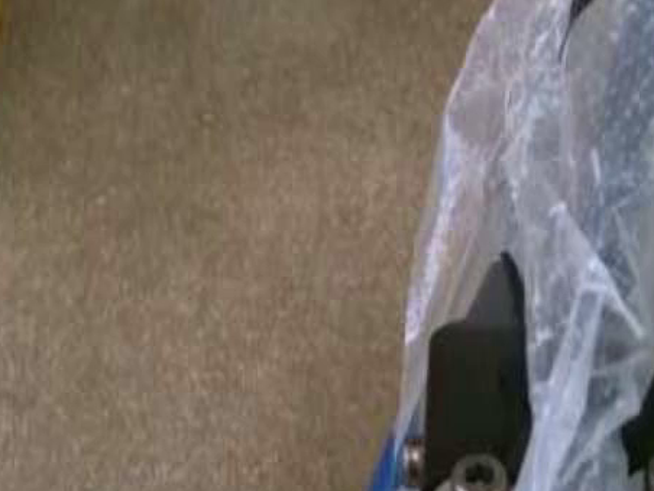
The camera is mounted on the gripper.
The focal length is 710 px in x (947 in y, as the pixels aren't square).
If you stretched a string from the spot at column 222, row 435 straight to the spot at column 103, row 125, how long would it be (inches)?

7.8 inches

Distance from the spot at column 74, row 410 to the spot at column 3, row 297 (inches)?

2.9 inches

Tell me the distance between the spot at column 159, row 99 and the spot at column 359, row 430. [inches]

9.4 inches

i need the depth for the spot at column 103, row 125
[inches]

20.5 inches

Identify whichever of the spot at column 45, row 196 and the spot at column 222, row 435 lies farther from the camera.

The spot at column 45, row 196

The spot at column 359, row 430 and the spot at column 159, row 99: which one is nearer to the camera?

The spot at column 359, row 430

